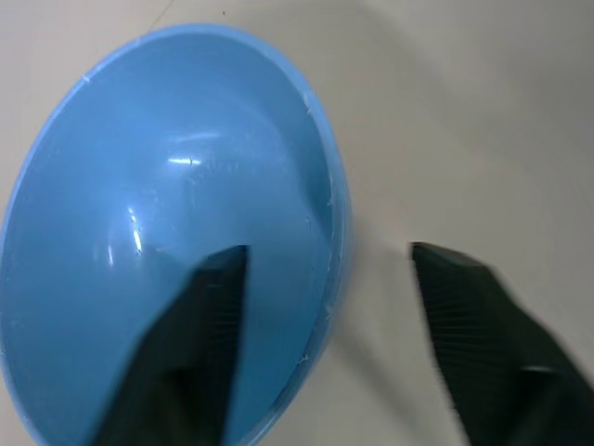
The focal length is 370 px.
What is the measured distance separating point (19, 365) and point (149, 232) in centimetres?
6.7

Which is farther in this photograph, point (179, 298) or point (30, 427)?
point (30, 427)

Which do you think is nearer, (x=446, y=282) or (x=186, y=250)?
(x=446, y=282)

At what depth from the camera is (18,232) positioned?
148 mm

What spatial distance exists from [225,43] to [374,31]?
6.7 centimetres

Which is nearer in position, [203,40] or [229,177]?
[203,40]

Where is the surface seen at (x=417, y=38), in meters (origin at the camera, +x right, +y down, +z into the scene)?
(0.044, -0.070, 0.135)

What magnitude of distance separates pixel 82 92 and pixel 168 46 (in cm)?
4.1

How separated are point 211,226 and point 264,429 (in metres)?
0.09

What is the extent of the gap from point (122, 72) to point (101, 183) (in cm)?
5.0

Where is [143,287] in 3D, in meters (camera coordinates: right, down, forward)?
(-0.069, 0.027, 0.163)

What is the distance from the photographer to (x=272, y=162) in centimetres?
14.0

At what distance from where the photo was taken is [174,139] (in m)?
0.15

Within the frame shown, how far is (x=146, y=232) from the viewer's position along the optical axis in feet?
0.54

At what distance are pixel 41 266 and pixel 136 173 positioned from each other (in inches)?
2.13

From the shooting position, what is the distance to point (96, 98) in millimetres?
137

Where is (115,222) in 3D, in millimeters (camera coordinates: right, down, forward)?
(-82, -2, 164)

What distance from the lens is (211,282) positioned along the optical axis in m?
0.08

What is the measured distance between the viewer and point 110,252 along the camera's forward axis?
0.539 feet

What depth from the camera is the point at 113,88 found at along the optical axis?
0.445ft

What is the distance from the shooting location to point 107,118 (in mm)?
142

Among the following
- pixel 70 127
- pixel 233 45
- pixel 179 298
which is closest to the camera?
pixel 179 298

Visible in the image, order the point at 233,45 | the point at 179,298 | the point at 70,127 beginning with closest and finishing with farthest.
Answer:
the point at 179,298 < the point at 233,45 < the point at 70,127
